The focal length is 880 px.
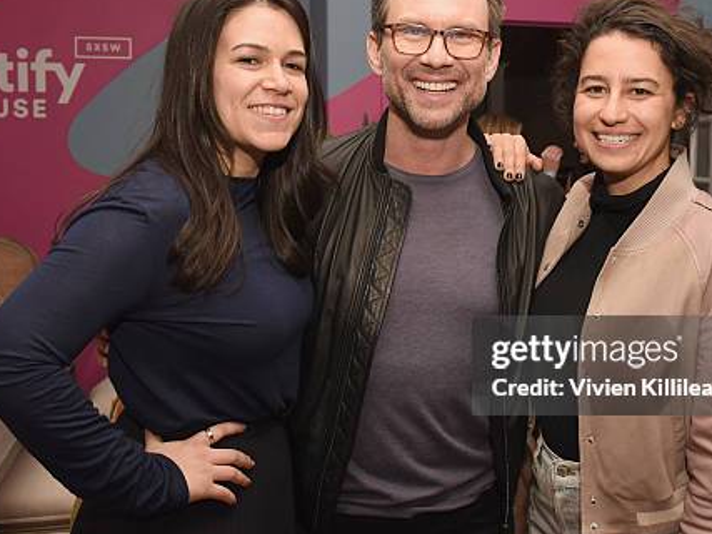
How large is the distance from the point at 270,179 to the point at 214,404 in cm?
42

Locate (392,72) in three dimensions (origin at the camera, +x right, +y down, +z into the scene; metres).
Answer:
(0.07, -0.40, 1.78)

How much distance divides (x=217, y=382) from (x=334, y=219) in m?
0.50

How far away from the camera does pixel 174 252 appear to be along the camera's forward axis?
1.32m

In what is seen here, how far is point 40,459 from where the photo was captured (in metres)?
1.28

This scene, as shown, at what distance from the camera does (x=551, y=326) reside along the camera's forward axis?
1.74 m

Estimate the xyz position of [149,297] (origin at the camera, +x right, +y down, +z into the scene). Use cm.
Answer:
(-31, 5, 132)

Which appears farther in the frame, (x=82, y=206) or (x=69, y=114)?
(x=69, y=114)

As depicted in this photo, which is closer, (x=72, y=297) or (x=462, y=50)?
(x=72, y=297)

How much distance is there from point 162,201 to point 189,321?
19cm

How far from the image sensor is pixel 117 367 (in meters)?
1.41

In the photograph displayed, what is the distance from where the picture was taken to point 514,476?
1.81 meters

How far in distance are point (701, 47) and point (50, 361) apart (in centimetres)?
127

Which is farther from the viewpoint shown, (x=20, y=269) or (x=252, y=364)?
(x=20, y=269)

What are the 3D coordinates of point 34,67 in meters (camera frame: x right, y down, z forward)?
(-1.86, -1.15, 5.12)

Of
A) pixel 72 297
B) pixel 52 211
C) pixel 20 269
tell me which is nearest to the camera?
pixel 72 297

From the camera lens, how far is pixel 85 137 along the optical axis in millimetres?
5239

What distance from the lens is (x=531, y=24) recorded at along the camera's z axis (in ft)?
16.6

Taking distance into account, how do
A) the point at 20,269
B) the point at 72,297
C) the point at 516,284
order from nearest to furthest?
the point at 72,297, the point at 516,284, the point at 20,269

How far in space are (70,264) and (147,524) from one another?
447 millimetres

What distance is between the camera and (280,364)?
150cm

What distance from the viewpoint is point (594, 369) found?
1.62m

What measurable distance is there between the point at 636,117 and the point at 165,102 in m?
0.86
